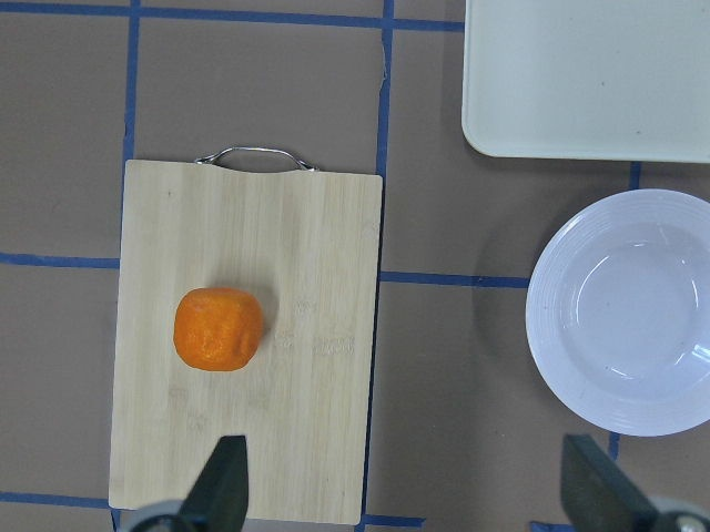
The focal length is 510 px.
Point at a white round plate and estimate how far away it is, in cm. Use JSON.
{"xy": [617, 310], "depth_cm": 48.6}
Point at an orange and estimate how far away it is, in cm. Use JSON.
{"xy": [217, 331], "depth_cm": 42.0}
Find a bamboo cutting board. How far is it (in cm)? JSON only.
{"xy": [290, 237], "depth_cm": 48.8}
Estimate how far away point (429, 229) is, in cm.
49.2
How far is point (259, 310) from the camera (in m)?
0.454
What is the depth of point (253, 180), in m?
0.488
